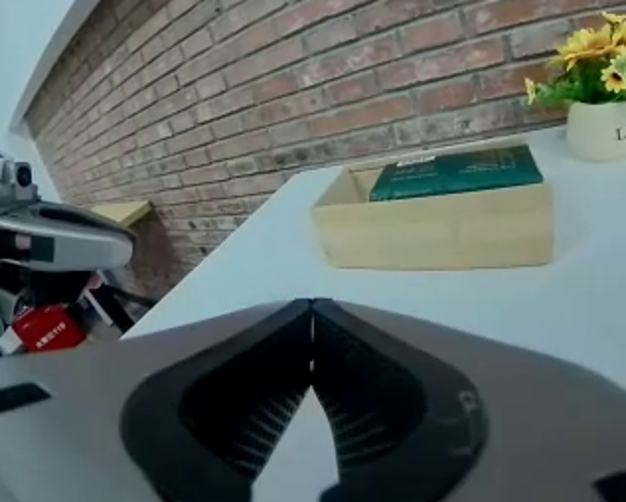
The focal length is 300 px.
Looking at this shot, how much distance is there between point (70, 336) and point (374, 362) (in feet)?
7.556

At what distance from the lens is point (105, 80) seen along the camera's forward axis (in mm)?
842

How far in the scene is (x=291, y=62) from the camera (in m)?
0.545

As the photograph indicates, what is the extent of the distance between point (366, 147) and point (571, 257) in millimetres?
457

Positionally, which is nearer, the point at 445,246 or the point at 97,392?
the point at 97,392

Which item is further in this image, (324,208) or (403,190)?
(324,208)

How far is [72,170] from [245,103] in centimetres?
141.6

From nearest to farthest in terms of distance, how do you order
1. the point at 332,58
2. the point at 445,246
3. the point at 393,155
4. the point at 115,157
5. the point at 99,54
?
1. the point at 445,246
2. the point at 332,58
3. the point at 393,155
4. the point at 99,54
5. the point at 115,157

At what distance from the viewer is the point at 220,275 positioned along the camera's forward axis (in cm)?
43.1

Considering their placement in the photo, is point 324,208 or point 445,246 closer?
point 445,246

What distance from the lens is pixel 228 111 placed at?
0.694m

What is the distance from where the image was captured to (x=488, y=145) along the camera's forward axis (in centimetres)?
28.7

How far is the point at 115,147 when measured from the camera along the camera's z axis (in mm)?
1038

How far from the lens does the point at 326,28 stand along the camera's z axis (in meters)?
0.472

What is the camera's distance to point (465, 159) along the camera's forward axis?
0.263 m

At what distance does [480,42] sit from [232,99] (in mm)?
578

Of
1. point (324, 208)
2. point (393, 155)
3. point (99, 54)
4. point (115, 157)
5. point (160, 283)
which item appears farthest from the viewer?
point (160, 283)

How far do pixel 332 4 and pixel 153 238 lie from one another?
1.222 meters

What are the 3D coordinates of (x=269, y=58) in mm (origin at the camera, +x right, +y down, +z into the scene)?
(-99, -417, 560)

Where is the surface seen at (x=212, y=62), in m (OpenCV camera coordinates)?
(-0.259, -0.458, 0.622)

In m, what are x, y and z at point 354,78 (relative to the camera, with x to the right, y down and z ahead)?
(0.084, -0.334, 0.516)

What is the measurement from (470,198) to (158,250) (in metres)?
1.388

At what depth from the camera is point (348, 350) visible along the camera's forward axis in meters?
0.087
